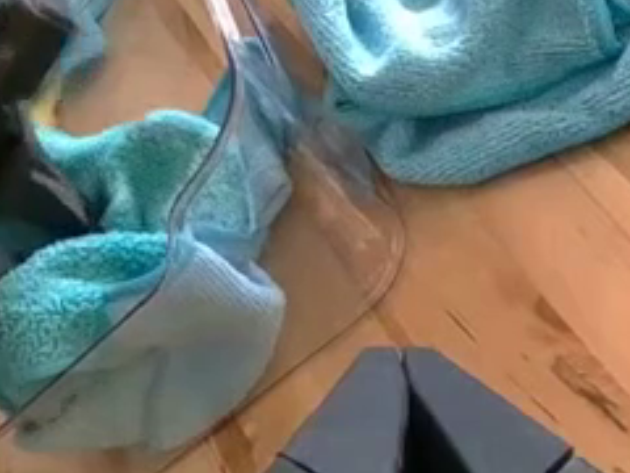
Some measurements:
Measured in 3D, the distance from point (442, 345) to point (542, 166) is 2.7 inches.
Point (93, 300) is at a depth of 10.4 inches.
From point (237, 445) to point (111, 145) it is 4.9 inches.
The estimated depth of point (111, 145) from the camera is 12.8 inches.
From where the picture was taken, point (53, 206) is about 11.9 inches away.
Compared with point (442, 345), point (350, 190) is farther from the lens by 2.1 inches.
